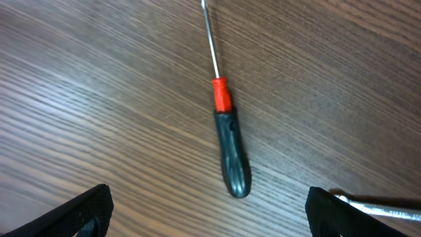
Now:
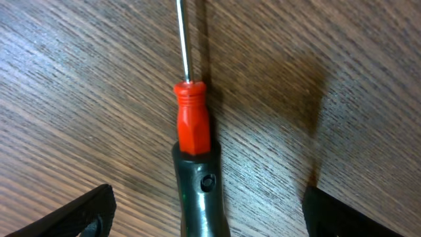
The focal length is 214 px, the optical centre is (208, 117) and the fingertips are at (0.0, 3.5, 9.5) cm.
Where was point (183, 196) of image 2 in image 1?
[220, 135]
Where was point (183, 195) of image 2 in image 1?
[220, 134]
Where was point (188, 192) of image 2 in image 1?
[222, 131]
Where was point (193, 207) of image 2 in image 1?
[226, 140]
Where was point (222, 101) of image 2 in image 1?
[235, 86]
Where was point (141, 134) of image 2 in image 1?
[194, 111]
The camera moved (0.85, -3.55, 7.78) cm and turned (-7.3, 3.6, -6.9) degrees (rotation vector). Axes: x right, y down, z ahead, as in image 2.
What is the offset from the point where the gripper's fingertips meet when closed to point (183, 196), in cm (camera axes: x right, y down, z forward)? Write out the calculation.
Match in image 1: (220, 135)
Lens distortion: small
Without the rotation = (220, 135) rotated by (7.3, -3.6, 6.9) degrees = (206, 108)
Disparity in y = 108 - 196 = -88 px
Pixels from centre = 108 - 117 = -9 px
Depth = (focal length * move down - pixels from centre * move ahead) / disparity = (214 * (-3.55) - (-9) * 7.78) / (-88) = (-759.7 - (-70.02)) / (-88) = -689.68 / (-88) = 7.8 cm
Right of the camera = (x - centre x) * depth / focal length = (183 - 208) * 7.8 / 214 = -0.9 cm
Down from the camera = (y - centre y) * depth / focal length = (196 - 117) * 7.8 / 214 = 2.9 cm
From the fingertips = (right, down, depth) - fingertips = (-0.9, 2.9, 7.8) - (0.0, 3.5, 9.5) = (-0.9, -0.6, -1.7) cm
Is that point where the fingertips would close? maybe
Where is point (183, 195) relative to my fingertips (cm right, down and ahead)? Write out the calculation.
Match in image 1: (220, 134)
Lens distortion: small
Without the rotation = (220, 134) rotated by (7.3, -3.6, 6.9) degrees = (206, 107)
Disparity in y = 107 - 195 = -88 px
Pixels from centre = 107 - 117 = -10 px
Depth = (focal length * move down - pixels from centre * move ahead) / disparity = (214 * (-3.55) - (-10) * 7.78) / (-88) = (-759.7 - (-77.8)) / (-88) = -681.9 / (-88) = 7.7 cm
Right of the camera = (x - centre x) * depth / focal length = (183 - 208) * 7.7 / 214 = -0.9 cm
Down from the camera = (y - centre y) * depth / focal length = (195 - 117) * 7.7 / 214 = 2.8 cm
From the fingertips = (right, down, depth) - fingertips = (-0.9, 2.8, 7.7) - (0.0, 3.5, 9.5) = (-0.9, -0.7, -1.8) cm
Is that point where the fingertips would close? maybe
